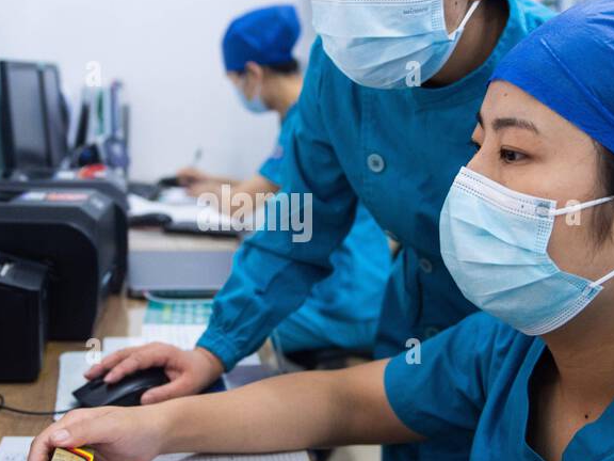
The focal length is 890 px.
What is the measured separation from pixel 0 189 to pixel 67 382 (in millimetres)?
676

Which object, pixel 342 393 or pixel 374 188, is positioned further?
pixel 374 188

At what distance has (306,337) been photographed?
2152 millimetres

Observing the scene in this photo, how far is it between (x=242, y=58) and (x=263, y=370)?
1.71 metres

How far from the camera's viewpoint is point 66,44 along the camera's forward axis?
339 centimetres

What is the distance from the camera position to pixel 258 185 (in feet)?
9.84

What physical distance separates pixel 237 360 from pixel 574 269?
0.58 metres

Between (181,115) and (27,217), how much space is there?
2.12m

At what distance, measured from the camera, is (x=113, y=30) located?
3434mm

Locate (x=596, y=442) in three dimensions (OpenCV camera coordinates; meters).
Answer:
(0.28, 0.21, 0.89)

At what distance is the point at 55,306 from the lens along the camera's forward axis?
1493 millimetres

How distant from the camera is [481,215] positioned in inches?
36.0

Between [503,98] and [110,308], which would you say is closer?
[503,98]

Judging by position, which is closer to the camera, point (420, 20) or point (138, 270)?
point (420, 20)

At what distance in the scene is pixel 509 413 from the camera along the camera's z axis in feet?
3.32

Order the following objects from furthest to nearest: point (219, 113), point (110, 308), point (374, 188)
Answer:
point (219, 113) → point (110, 308) → point (374, 188)

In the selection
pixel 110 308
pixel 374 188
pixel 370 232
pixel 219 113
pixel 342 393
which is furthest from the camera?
pixel 219 113

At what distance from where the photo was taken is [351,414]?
1.16 meters

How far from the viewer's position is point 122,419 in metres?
0.98

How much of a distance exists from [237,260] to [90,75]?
2.21m

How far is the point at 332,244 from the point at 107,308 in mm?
536

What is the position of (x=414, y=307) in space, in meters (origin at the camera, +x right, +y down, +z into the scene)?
(0.18, 0.13, 1.49)

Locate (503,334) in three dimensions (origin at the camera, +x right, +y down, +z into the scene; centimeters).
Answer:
(24, 13, 111)
